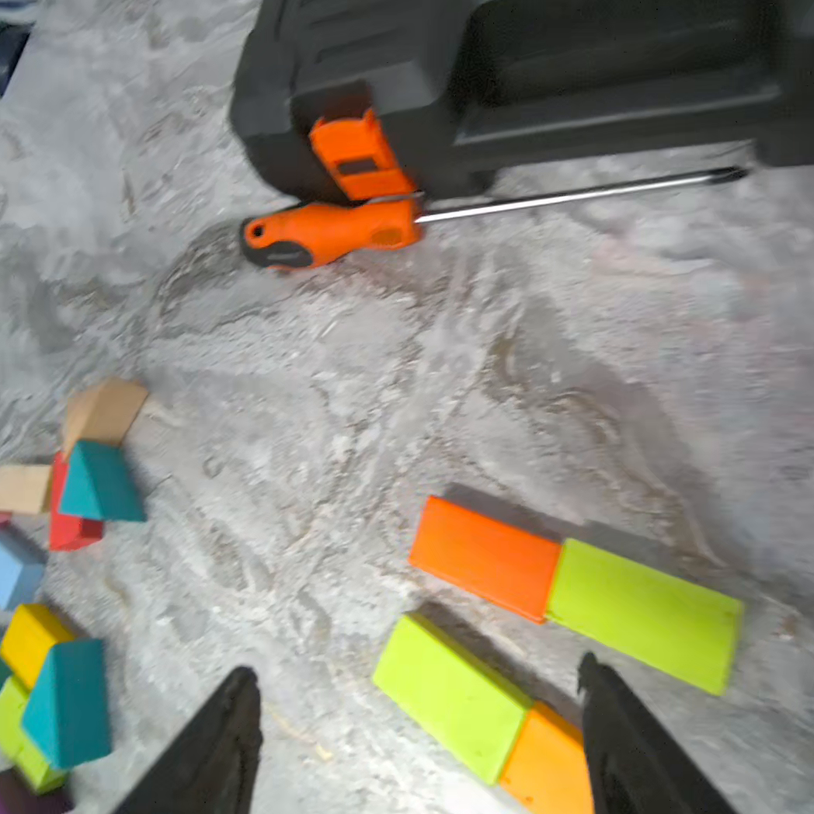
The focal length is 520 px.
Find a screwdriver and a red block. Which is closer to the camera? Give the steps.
Screwdriver: at (304, 237), depth ≈ 28.2 cm
Red block: at (71, 531), depth ≈ 31.5 cm
Depths: 28.2 < 31.5
Closer: screwdriver
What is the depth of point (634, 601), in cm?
18.6
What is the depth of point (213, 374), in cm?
32.2
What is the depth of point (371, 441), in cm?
26.4
